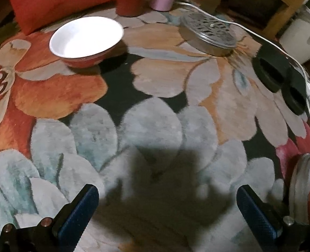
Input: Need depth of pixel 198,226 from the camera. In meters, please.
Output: about 0.172 m
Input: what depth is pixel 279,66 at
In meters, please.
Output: about 0.310 m
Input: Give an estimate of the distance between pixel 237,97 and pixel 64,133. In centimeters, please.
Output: about 29.0 cm
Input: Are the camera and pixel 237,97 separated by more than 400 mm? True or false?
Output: false
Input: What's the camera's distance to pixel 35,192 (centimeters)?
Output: about 14.8 cm
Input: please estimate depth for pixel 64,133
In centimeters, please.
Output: about 18.7 cm
